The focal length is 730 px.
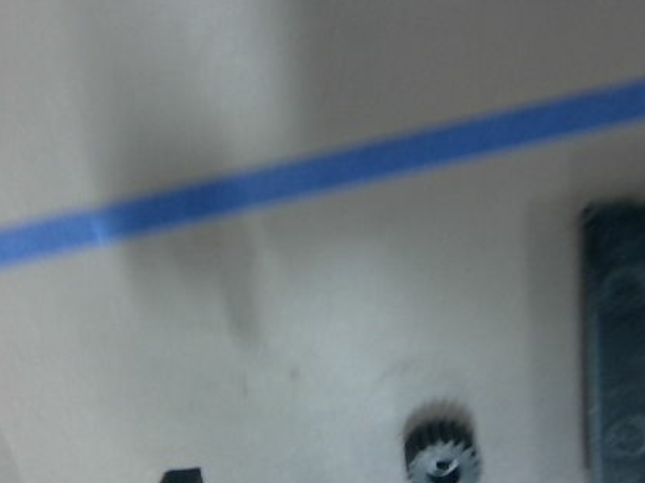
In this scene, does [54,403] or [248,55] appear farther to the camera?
[54,403]

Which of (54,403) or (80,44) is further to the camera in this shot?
(54,403)

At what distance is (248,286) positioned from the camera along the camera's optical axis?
0.646ft

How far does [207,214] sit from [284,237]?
0.068ft

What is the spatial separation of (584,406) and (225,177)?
0.120 m

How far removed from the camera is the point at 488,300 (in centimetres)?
19.7

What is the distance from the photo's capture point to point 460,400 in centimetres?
20.9

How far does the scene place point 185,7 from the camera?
0.563ft

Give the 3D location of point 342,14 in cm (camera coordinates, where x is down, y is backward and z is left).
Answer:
(-5.4, -17.1, -0.5)

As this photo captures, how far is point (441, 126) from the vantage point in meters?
0.180

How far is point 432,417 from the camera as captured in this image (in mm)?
211

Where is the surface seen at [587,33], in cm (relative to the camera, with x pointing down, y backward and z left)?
(-5.0, -17.1, -6.4)

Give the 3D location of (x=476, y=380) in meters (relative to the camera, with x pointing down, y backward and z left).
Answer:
(0.040, -0.206, -0.044)

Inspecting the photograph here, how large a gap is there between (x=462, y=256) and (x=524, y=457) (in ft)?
0.224

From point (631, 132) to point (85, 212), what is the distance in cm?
14.1

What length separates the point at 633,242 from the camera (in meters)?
0.180

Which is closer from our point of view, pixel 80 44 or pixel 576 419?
pixel 80 44

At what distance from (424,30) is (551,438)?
0.406ft

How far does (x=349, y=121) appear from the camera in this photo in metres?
0.180

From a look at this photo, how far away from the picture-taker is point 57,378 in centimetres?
20.8

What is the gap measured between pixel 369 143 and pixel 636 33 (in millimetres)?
70
